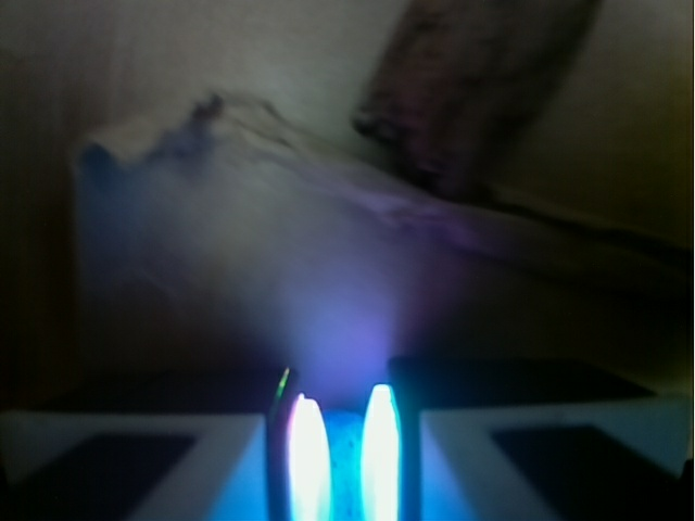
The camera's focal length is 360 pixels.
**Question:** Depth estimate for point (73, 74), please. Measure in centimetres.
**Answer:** 6.1

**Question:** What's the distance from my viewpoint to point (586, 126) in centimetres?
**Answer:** 5.9

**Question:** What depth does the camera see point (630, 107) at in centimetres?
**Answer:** 5.7

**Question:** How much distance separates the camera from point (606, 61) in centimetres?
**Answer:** 5.6

